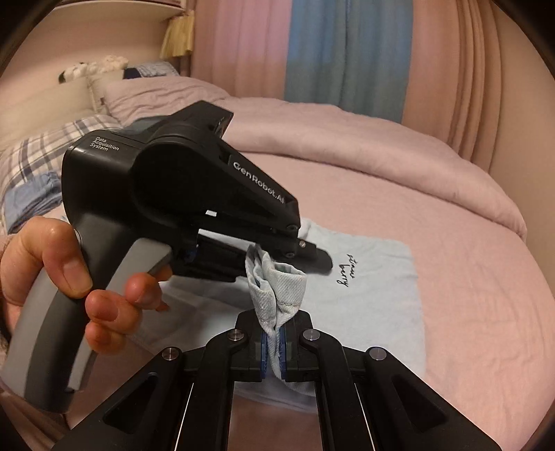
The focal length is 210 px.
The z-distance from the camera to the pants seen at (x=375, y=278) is 0.203 m.
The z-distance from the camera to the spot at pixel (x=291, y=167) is 0.478 m.
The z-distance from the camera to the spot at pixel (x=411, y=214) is 0.351 m.
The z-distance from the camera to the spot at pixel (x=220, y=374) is 0.061 m.
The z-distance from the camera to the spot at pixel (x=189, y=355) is 0.074 m.
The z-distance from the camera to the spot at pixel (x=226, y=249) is 0.141 m.
